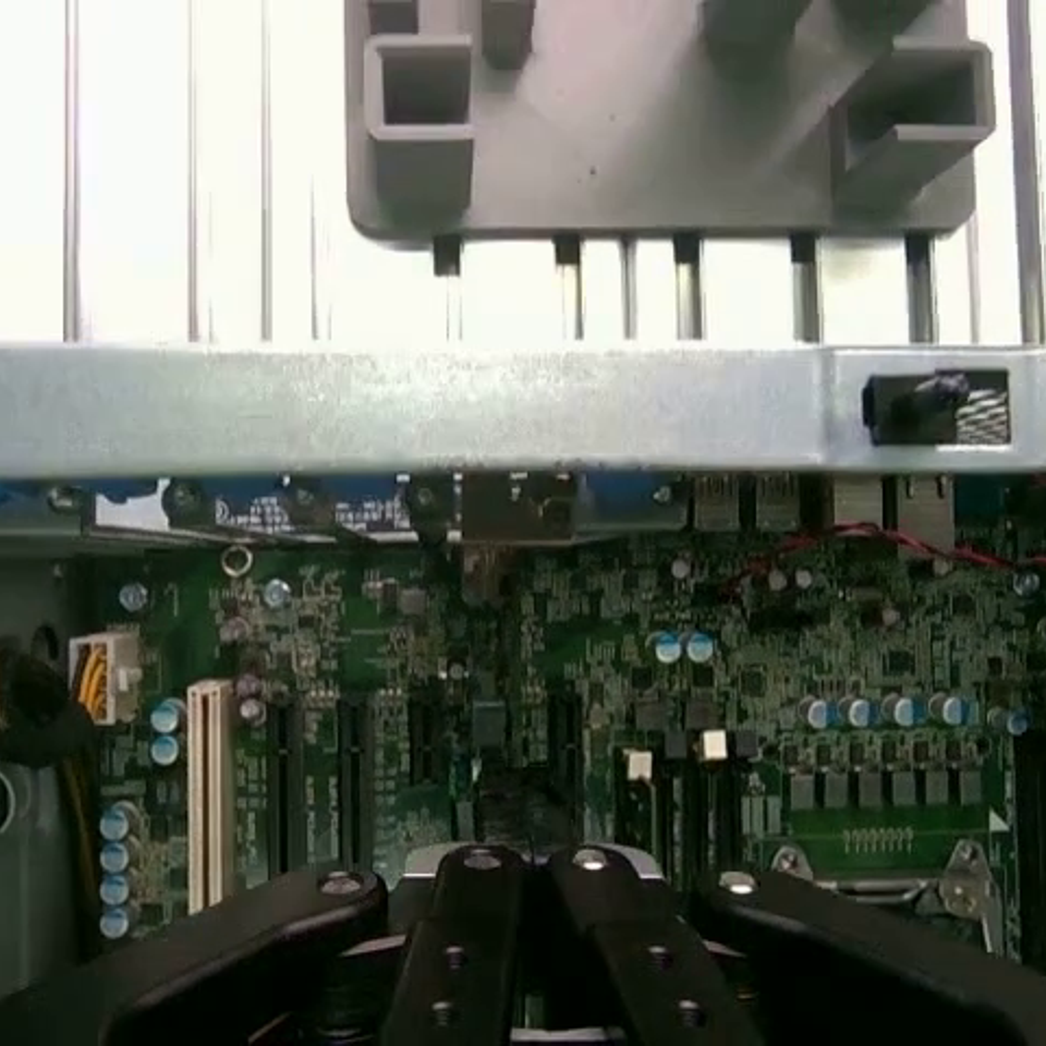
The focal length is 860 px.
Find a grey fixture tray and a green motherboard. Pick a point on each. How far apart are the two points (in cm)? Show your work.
Grey fixture tray: at (657, 131), depth ≈ 28.0 cm
Green motherboard: at (657, 722), depth ≈ 25.2 cm
Difference in the image plane ≈ 18.8 cm
Depth difference = 28.0 - 25.2 = 2.8 cm
Total distance = √(difference in the image plane² + depth difference²) = √(18.8² + 2.8²) = 19.0 cm
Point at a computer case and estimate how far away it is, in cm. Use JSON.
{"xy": [332, 412], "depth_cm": 10.5}
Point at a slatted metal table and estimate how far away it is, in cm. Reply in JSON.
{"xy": [70, 177], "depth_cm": 27.6}
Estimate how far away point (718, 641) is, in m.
0.257
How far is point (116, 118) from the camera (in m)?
0.278
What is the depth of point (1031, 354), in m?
0.111
